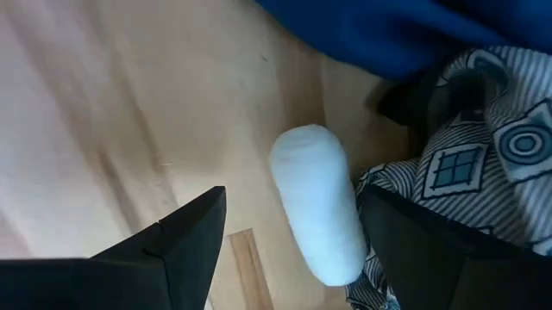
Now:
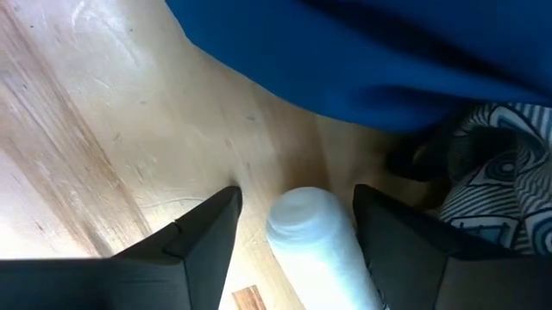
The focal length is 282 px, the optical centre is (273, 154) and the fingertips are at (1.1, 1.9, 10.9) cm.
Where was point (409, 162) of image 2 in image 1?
[398, 104]
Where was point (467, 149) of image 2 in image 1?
[445, 100]
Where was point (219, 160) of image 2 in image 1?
[231, 98]
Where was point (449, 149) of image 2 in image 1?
[431, 99]
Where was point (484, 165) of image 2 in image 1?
[458, 113]
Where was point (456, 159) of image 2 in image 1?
[435, 113]
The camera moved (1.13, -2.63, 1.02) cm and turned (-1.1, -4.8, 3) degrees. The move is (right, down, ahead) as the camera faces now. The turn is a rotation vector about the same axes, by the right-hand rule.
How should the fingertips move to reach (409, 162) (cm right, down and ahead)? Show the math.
In image 1: (398, 104)
Lens distortion: small
Corrected for the turn = (398, 104) rotated by (1.1, 4.8, -3) degrees = (425, 89)
Parallax in y = 89 - 162 = -73 px
Pixels from centre = 89 - 154 = -65 px
Depth = (focal length * move down - pixels from centre * move ahead) / parallax = (282 * (-2.63) - (-65) * 1.02) / (-73) = (-741.66 - (-66.3)) / (-73) = -675.36 / (-73) = 9.3 cm
Right of the camera = (x - centre x) * depth / focal length = (409 - 273) * 9.3 / 282 = 4.5 cm
Down from the camera = (y - centre y) * depth / focal length = (162 - 154) * 9.3 / 282 = 0.3 cm
From the fingertips = (right, down, depth) - fingertips = (4.5, 0.3, 9.3) - (1.1, 1.9, 10.9) = (3.4, -1.6, -1.6) cm
Between the fingers? no
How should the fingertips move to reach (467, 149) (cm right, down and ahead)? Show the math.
In image 1: (445, 100)
Lens distortion: small
Corrected for the turn = (445, 100) rotated by (1.1, 4.8, -3) degrees = (477, 81)
Parallax in y = 81 - 149 = -68 px
Pixels from centre = 81 - 154 = -73 px
Depth = (focal length * move down - pixels from centre * move ahead) / parallax = (282 * (-2.63) - (-73) * 1.02) / (-68) = (-741.66 - (-74.46)) / (-68) = -667.2 / (-68) = 9.8 cm
Right of the camera = (x - centre x) * depth / focal length = (467 - 273) * 9.8 / 282 = 6.7 cm
Down from the camera = (y - centre y) * depth / focal length = (149 - 154) * 9.8 / 282 = -0.2 cm
From the fingertips = (right, down, depth) - fingertips = (6.7, -0.2, 9.8) - (1.1, 1.9, 10.9) = (5.6, -2.1, -1.1) cm
Between the fingers? no
